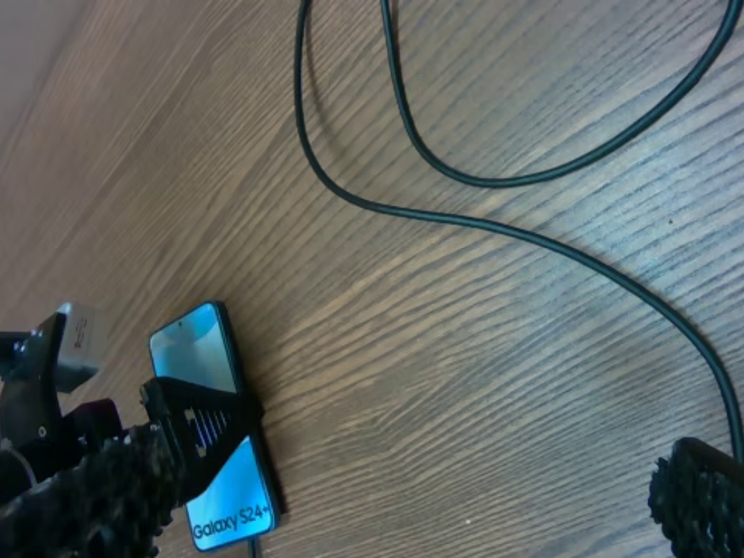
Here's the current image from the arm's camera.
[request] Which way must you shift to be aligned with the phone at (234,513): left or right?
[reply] Left.
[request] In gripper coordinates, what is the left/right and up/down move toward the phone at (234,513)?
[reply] 12.6 cm to the left and 20.8 cm down.
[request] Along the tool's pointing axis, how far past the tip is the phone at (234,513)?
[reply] Approximately 16.2 cm.
